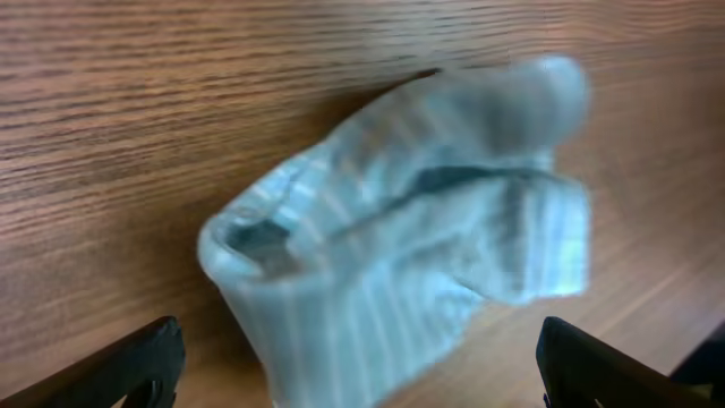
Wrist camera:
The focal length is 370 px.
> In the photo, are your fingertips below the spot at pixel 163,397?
No.
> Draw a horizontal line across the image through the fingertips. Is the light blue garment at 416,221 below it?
No.
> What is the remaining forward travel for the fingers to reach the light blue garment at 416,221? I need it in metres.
Close to 0.045 m.
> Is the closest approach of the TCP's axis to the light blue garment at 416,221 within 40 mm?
Yes
